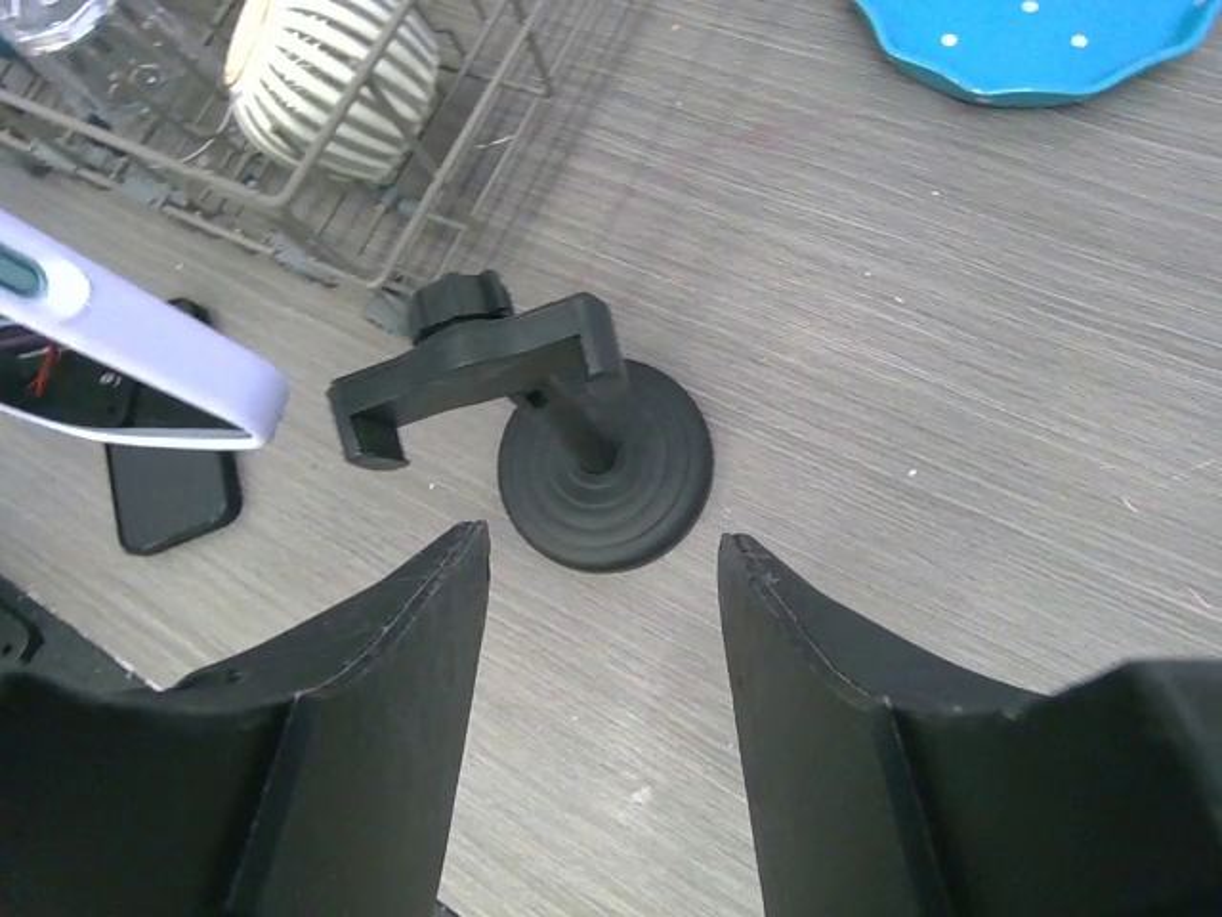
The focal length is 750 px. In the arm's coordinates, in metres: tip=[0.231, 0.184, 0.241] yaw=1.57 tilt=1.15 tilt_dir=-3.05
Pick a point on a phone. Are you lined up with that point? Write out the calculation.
Phone: at (176, 495)
Spot straight below the gripper: (702, 616)
Gap right in the image ~ -0.297 m
Gap up in the image ~ 0.067 m
Image right, in the arm's axes = (cos(yaw), sin(yaw)) = (cos(1.57), sin(1.57)) = (0.001, 1.000)
Image up, in the arm's axes = (-sin(yaw), cos(yaw)) = (-1.000, 0.001)
Move = gap right * image right + gap up * image up = -0.297 * (0.001, 1.000) + 0.067 * (-1.000, 0.001) = (-0.067, -0.297) m
Goal = tip + move = (0.231, 0.184) + (-0.067, -0.297) = (0.164, -0.113) m
Length of the move = sqrt((-0.067)**2 + (-0.297)**2) = 0.304 m
Lined up (within 0.02 m)? 0.304 >= 0.02, so no
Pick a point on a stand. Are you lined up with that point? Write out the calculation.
Stand: at (604, 463)
Spot straight below the gripper: (702, 616)
Gap right in the image ~ -0.044 m
Gap up in the image ~ 0.072 m
Image right, in the arm's axes = (cos(yaw), sin(yaw)) = (cos(1.57), sin(1.57)) = (0.001, 1.000)
Image up, in the arm's axes = (-sin(yaw), cos(yaw)) = (-1.000, 0.001)
Move = gap right * image right + gap up * image up = -0.044 * (0.001, 1.000) + 0.072 * (-1.000, 0.001) = (-0.072, -0.044) m
Goal = tip + move = (0.231, 0.184) + (-0.072, -0.044) = (0.159, 0.140) m
Length of the move = sqrt((-0.072)**2 + (-0.044)**2) = 0.084 m
Lined up (within 0.02 m)? 0.084 >= 0.02, so no
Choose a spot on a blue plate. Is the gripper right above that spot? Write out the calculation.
Blue plate: at (990, 52)
Spot straight below the gripper: (702, 616)
Gap right in the image ~ 0.162 m
Gap up in the image ~ 0.292 m
Image right, in the arm's axes = (cos(yaw), sin(yaw)) = (cos(1.57), sin(1.57)) = (0.001, 1.000)
Image up, in the arm's axes = (-sin(yaw), cos(yaw)) = (-1.000, 0.001)
Move = gap right * image right + gap up * image up = 0.162 * (0.001, 1.000) + 0.292 * (-1.000, 0.001) = (-0.292, 0.162) m
Goal = tip + move = (0.231, 0.184) + (-0.292, 0.162) = (-0.061, 0.346) m
Length of the move = sqrt((-0.292)**2 + 0.162**2) = 0.334 m
Lined up (within 0.02 m)? 0.334 >= 0.02, so no
